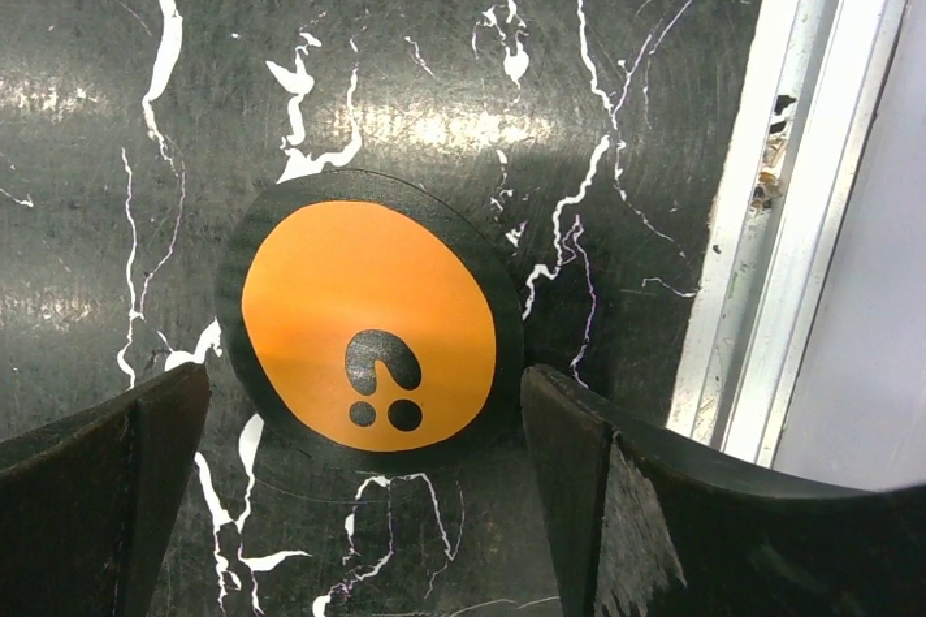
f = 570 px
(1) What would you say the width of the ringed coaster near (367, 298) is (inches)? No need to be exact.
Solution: roughly 3 inches
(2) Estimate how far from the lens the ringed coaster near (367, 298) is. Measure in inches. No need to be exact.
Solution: roughly 6 inches
